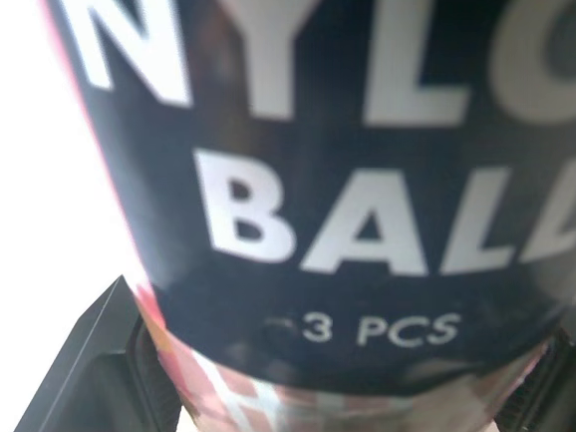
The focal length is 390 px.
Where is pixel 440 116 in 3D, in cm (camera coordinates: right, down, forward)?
(1.3, -0.9, 3.4)

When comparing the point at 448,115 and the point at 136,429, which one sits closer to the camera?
the point at 448,115

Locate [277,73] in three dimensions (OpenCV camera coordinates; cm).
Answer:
(-0.1, -1.2, 3.3)

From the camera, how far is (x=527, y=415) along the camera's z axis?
0.200ft

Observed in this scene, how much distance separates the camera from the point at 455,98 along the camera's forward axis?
0.033m

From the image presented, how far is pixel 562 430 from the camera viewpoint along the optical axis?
0.058 metres

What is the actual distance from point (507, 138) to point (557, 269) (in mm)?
21

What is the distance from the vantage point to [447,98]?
3.3 centimetres

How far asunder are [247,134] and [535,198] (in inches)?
1.16

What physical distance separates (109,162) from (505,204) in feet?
0.141

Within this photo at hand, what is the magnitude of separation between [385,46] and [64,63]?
3.2 cm

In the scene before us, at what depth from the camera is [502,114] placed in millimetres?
34

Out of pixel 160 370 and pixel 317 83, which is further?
pixel 160 370

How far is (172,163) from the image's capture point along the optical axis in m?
0.040

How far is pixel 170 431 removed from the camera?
66 mm

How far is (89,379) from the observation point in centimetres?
5.5

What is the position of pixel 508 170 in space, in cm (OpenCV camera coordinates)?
(2.1, -0.4, 3.7)

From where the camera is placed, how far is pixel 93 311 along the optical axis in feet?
0.196

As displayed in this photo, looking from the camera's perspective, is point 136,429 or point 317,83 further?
point 136,429
